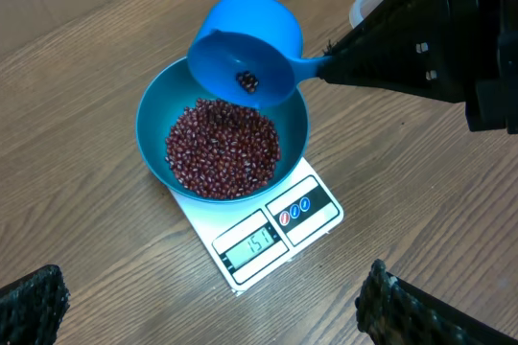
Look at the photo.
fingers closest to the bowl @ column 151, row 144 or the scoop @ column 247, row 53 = the scoop
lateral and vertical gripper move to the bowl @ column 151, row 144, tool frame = left: 69 mm, down: 42 mm
